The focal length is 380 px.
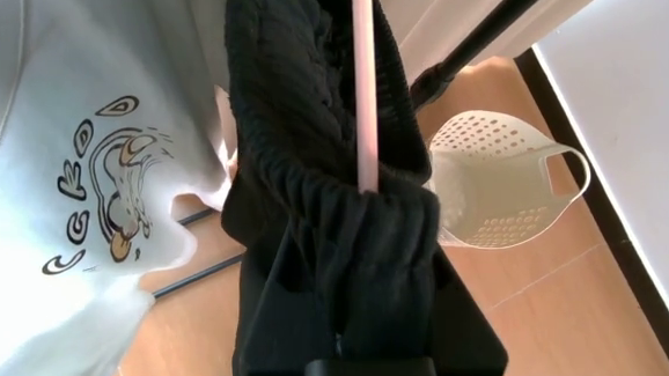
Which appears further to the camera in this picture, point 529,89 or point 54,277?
point 529,89

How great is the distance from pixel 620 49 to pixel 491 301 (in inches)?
38.00

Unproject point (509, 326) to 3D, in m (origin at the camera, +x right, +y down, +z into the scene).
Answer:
(0.619, 0.492, 1.325)

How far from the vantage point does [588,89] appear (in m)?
1.432

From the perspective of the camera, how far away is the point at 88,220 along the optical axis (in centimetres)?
31.0

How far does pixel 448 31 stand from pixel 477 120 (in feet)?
1.419

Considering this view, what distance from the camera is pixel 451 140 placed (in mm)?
1295

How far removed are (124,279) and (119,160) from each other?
15.3 cm

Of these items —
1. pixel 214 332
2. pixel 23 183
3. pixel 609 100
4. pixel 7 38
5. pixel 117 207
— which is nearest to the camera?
pixel 7 38

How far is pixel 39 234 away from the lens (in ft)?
0.825

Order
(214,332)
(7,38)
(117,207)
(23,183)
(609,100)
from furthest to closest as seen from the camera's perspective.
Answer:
(609,100) > (214,332) > (117,207) > (23,183) > (7,38)

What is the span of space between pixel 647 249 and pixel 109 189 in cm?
175.0

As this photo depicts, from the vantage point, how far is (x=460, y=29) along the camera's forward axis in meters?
0.788

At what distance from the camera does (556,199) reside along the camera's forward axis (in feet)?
3.740

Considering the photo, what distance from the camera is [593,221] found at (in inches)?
59.28

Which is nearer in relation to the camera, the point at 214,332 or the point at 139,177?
the point at 139,177

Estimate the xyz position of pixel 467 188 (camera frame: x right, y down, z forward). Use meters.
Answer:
(0.472, 0.000, 1.354)

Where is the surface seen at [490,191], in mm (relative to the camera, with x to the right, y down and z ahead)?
(545, 12, 1330)

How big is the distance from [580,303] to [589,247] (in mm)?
228

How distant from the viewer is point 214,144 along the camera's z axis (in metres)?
0.556

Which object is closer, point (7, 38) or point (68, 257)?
point (7, 38)

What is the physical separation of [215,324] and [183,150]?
0.799 meters

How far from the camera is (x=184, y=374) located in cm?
105.7
